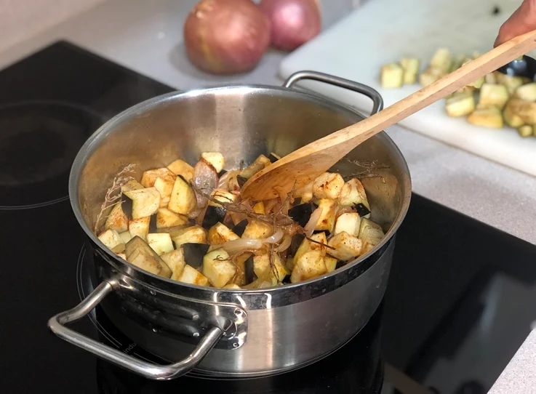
does the diced eggplant at (145, 257) sit closer to the lens than the spot at pixel (174, 21) does
(yes/no)
=> Yes
Which has more distance from the camera: the wooden spoon head at (291, 173) or the pot handle at (119, 355)?
=> The wooden spoon head
The diced eggplant at (145, 257) and the pot handle at (119, 355): distance? No need to be exact.
=> 11 cm
How far does the spot at pixel (289, 325) lie from the point of view of this shot? No need to be exact.
=> 57 cm
How far is the spot at pixel (277, 222) from me, looking through this camera? No need to be exact.
=> 69 cm
Quick one: depth of the spot at pixel (298, 174)? No need to be exact.
=> 69 cm
I'd like to know the distance between the wooden spoon head at (291, 173) and the spot at pixel (174, 21). No need to be exact.
=> 39 cm
